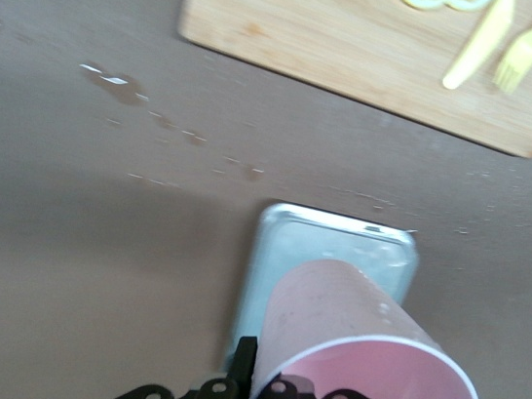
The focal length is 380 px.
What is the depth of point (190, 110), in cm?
31.3
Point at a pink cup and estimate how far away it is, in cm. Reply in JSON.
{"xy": [334, 331], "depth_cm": 11.3}
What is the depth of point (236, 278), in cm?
36.8
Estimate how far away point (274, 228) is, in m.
0.316
